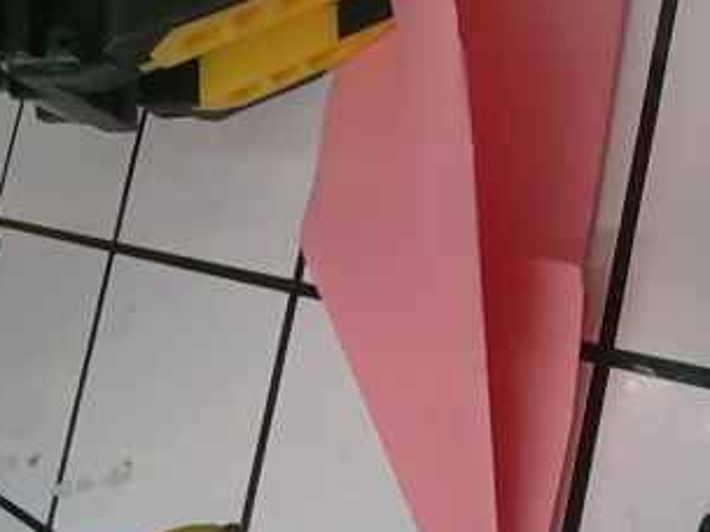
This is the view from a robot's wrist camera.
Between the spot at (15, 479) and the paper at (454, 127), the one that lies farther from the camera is the spot at (15, 479).
